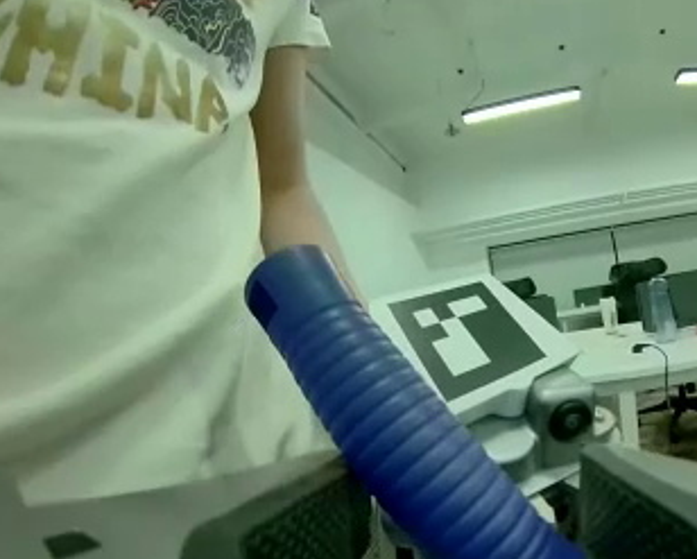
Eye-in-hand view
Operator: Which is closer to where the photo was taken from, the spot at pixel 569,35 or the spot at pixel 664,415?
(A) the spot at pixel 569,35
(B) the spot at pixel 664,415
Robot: (B) the spot at pixel 664,415
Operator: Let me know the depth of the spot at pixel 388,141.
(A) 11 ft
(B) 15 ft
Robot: (B) 15 ft
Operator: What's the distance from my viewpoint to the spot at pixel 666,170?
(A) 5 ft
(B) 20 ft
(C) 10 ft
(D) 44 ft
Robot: (C) 10 ft
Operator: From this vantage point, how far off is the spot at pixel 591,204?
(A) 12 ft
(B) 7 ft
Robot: (A) 12 ft
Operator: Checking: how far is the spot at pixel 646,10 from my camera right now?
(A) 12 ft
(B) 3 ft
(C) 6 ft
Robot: (C) 6 ft
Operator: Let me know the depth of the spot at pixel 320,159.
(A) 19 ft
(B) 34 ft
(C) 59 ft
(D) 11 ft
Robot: (D) 11 ft
